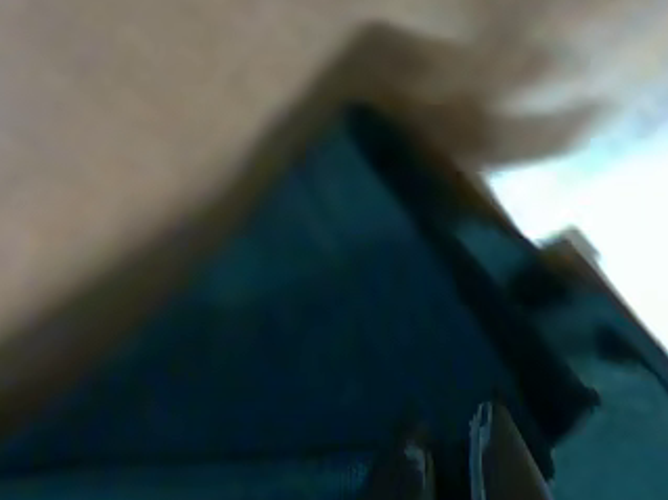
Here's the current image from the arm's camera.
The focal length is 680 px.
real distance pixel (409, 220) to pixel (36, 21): 10.1 cm
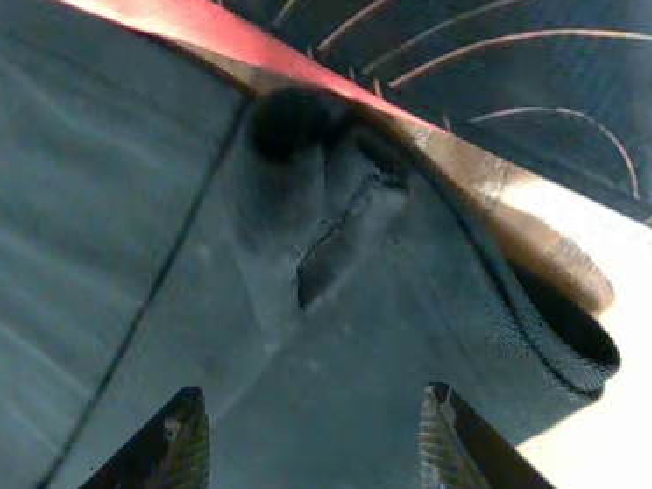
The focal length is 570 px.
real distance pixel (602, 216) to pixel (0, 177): 18.1 cm
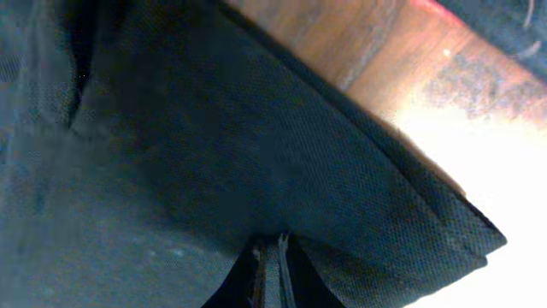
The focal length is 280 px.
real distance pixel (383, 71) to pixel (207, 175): 6.3 cm
